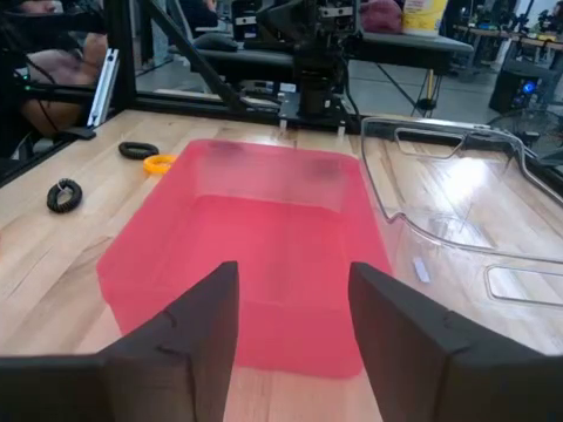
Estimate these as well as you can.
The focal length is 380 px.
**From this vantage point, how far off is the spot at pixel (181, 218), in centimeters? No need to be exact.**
About 38 cm.

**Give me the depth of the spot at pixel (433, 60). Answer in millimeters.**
About 961 mm.

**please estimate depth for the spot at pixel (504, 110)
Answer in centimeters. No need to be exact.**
About 423 cm.

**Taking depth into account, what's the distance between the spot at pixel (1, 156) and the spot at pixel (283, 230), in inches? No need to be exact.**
About 48 in.

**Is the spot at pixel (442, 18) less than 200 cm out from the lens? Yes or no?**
Yes.

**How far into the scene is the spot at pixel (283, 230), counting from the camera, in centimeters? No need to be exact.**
About 41 cm.

